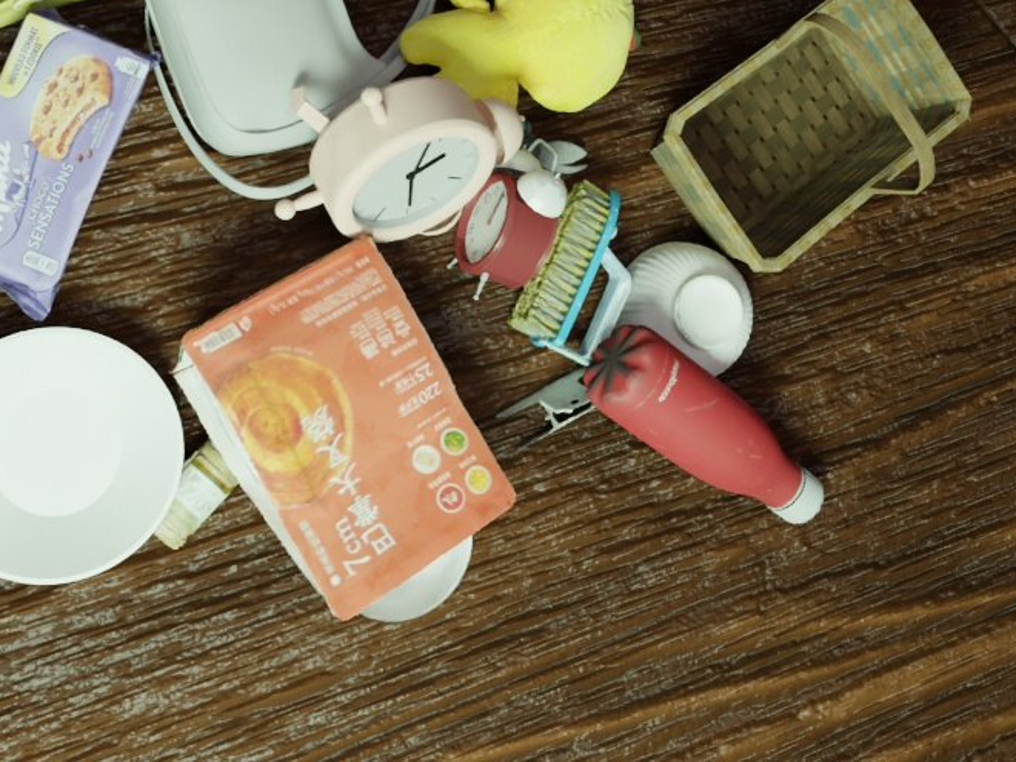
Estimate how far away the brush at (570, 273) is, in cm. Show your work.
Opposite edges: (617, 192), (539, 347)
Physical size parallel to the image plane ≈ 13.7 cm
Size in the image = √((617 - 539)² + (347 - 192)²) = 174 px
Focal length ≈ 1410 px
Depth = focal length · physical size / size in the image = 1410 · 13.7 / 174 = 111.0 cm
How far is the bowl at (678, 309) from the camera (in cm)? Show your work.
Opposite edges: (628, 264), (751, 333)
Physical size parallel to the image plane ≈ 11.4 cm
Size in the image = √((751 - 628)² + (333 - 264)²) = 141 px
Depth = focal length · physical size / size in the image = 1410 · 11.4 / 141 = 114.0 cm
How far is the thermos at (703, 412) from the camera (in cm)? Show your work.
Opposite edges: (596, 347), (818, 512)
Physical size parallel to the image plane ≈ 21.8 cm
Size in the image = √((818 - 596)² + (512 - 347)²) = 277 px
Depth = focal length · physical size / size in the image = 1410 · 21.8 / 277 = 111.0 cm
